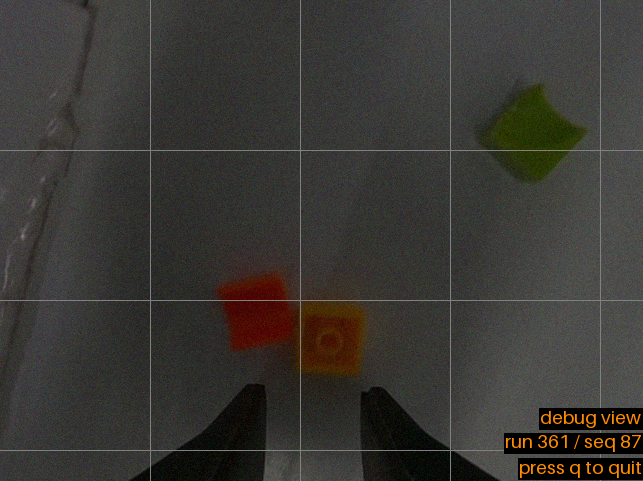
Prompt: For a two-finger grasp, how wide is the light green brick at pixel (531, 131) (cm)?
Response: 1.7cm

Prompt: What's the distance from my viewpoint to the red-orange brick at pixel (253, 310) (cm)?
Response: 14.4cm

